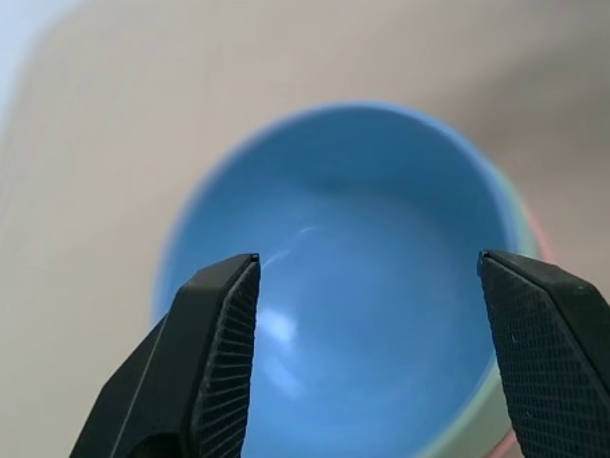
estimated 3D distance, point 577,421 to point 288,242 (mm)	175
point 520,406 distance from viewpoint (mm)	84
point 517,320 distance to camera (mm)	85
